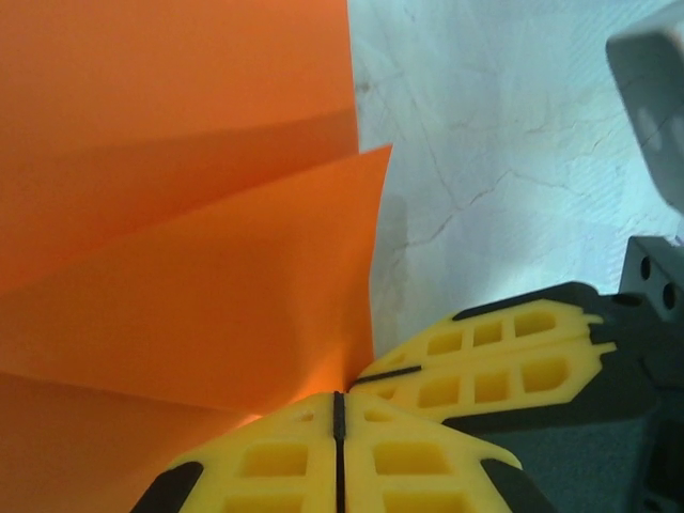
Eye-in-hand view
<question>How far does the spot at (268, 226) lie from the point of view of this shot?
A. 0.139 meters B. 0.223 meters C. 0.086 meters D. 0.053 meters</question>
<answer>C. 0.086 meters</answer>
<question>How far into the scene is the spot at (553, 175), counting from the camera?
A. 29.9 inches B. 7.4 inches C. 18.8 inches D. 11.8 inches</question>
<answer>B. 7.4 inches</answer>
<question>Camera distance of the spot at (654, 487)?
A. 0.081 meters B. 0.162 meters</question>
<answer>A. 0.081 meters</answer>
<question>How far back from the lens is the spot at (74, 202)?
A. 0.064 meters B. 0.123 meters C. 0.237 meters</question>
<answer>A. 0.064 meters</answer>
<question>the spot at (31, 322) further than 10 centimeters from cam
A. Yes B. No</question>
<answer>B. No</answer>
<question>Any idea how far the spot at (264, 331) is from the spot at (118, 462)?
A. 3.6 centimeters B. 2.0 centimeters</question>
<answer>A. 3.6 centimeters</answer>
